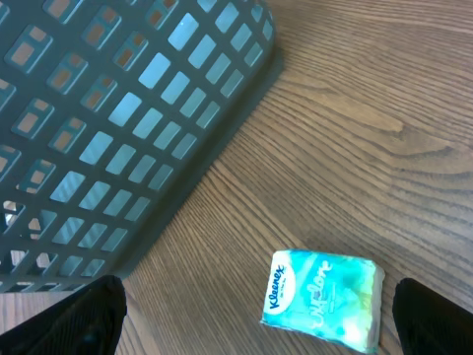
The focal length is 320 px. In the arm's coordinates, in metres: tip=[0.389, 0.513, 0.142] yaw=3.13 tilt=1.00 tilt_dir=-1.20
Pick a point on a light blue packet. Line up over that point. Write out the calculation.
Light blue packet: at (321, 302)
Spot straight below the gripper: (361, 315)
Error right in the picture ≈ -0.023 m
Error up in the picture ≈ 0.008 m
Picture right, in the arm's axes = (cos(yaw), sin(yaw)) = (cos(3.13), sin(3.13)) = (-1.000, 0.012)
Picture up, in the arm's axes = (-sin(yaw), cos(yaw)) = (-0.012, -1.000)
Move = error right × picture right + error up × picture up = -0.023 × (-1.000, 0.012) + 0.008 × (-0.012, -1.000) = (0.023, -0.008) m
New position = tip + move = (0.389, 0.513) + (0.023, -0.008) = (0.412, 0.505) m
Length of the move = √(0.023² + (-0.008)²) = 0.024 m
Lined up to begin with (within 0.02 m)? 0.024 ≥ 0.02, so no
